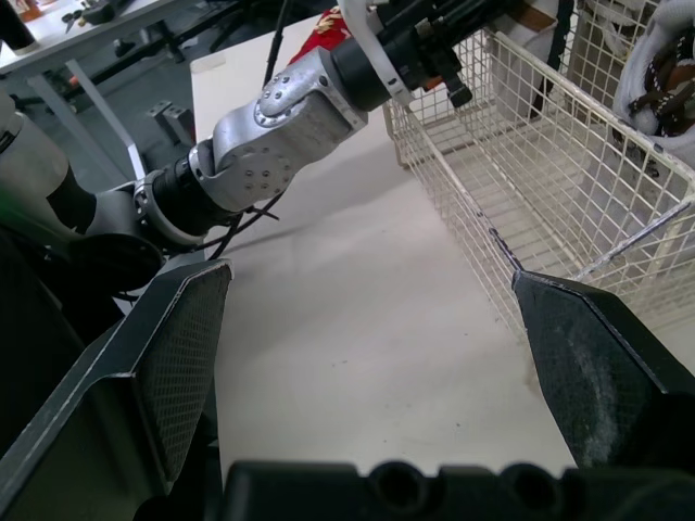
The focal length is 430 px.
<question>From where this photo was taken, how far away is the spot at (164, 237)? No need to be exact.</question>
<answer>Looks like 32 centimetres.</answer>
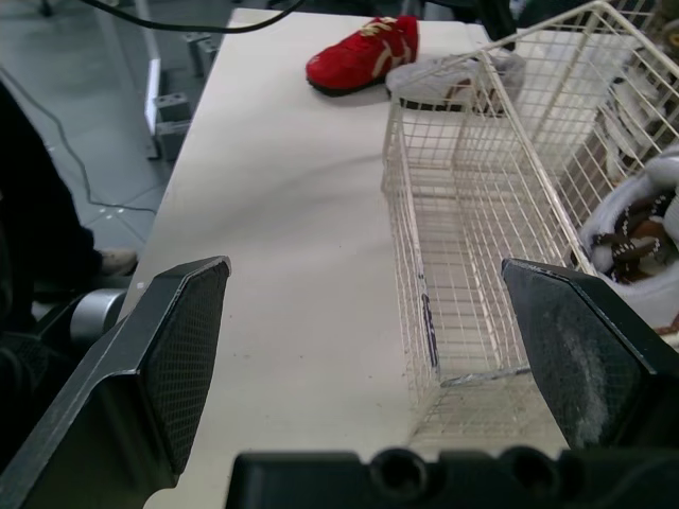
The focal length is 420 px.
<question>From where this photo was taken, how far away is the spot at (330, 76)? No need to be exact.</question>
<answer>Looks like 49 centimetres.</answer>
